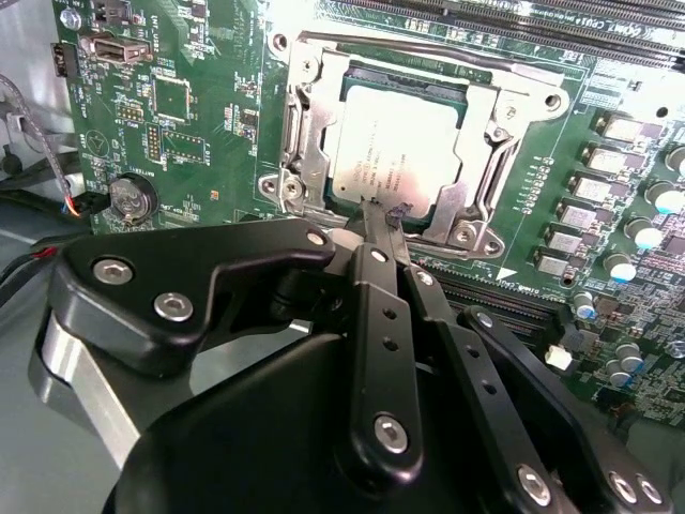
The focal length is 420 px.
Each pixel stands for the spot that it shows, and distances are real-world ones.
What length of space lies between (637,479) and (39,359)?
115 millimetres

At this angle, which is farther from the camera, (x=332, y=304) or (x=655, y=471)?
(x=655, y=471)

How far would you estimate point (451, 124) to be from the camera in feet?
0.465

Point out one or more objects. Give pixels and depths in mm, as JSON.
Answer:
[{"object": "cpu cover", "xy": [308, 144], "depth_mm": 157}]

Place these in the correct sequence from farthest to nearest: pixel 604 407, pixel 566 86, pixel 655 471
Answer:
pixel 604 407
pixel 655 471
pixel 566 86

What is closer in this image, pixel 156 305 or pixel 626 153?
pixel 156 305

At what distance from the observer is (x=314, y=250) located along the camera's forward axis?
0.351ft

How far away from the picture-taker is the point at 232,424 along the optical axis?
0.061 meters

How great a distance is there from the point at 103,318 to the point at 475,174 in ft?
0.407

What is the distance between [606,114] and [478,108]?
1.57 inches

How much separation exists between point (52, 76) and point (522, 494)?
0.789 feet

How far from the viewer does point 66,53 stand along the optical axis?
0.169 metres

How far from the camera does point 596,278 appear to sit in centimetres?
16.1

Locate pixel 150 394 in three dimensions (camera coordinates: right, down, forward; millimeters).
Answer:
(-30, 22, 67)

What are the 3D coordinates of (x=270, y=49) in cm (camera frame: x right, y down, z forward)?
(-2.5, -7.3, 15.0)

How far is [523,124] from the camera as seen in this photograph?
0.453ft

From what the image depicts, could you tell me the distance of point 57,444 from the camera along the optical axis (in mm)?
140

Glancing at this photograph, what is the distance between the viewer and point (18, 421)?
0.145 meters
